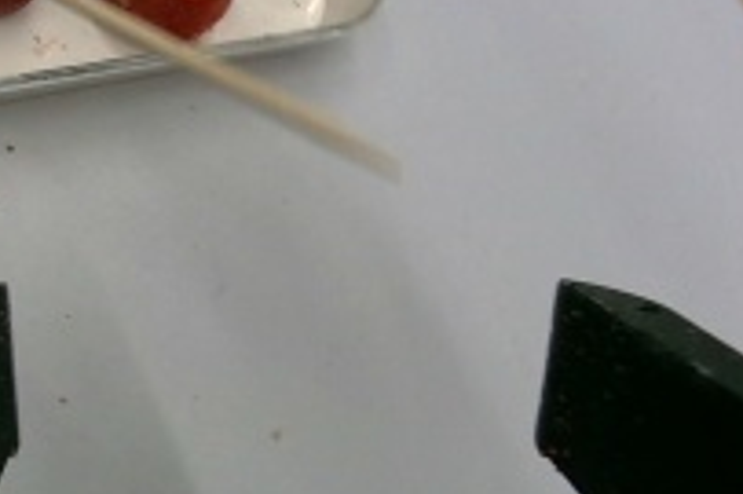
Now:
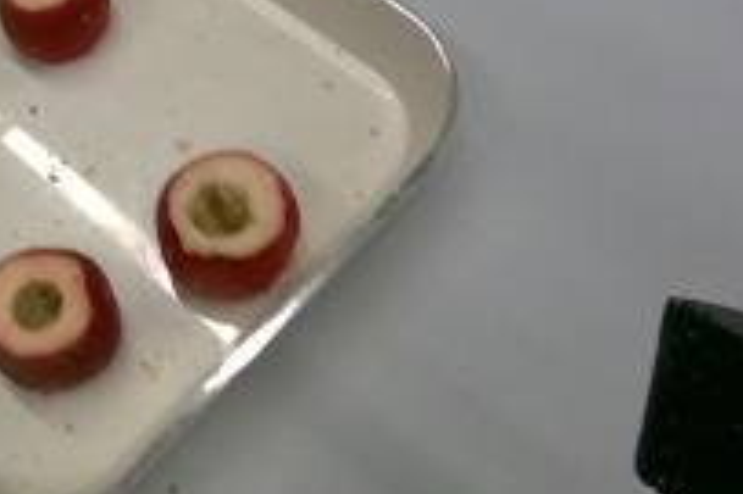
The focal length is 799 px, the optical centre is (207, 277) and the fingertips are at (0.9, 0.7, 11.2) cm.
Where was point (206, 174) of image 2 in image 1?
out of view
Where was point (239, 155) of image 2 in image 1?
out of view
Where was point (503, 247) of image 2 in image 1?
[348, 136]
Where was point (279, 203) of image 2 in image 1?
out of view
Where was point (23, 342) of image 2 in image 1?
out of view
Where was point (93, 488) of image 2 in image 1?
out of view
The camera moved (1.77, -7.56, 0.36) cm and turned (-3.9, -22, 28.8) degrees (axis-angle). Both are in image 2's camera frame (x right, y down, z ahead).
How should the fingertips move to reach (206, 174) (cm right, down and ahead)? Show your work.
Match in image 1: out of view, so can't triangulate
Depth ~ 16.8 cm
Right of the camera = (x - centre x) * depth / focal length = (206 - 207) * 16.8 / 799 = 0.0 cm
Down from the camera = (y - centre y) * depth / focal length = (174 - 277) * 16.8 / 799 = -2.2 cm
From the fingertips = (right, down, depth) - fingertips = (0.0, -2.2, 16.8) - (0.9, 0.7, 11.2) = (-0.9, -2.9, 5.6) cm
Between the fingers? no
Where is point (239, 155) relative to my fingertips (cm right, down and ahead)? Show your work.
Match in image 1: out of view, so can't triangulate
Depth ~ 16.9 cm
Right of the camera = (x - centre x) * depth / focal length = (239 - 207) * 16.9 / 799 = 0.7 cm
Down from the camera = (y - centre y) * depth / focal length = (155 - 277) * 16.9 / 799 = -2.6 cm
From the fingertips = (right, down, depth) - fingertips = (0.7, -2.6, 16.9) - (0.9, 0.7, 11.2) = (-0.2, -3.3, 5.7) cm
Between the fingers? no
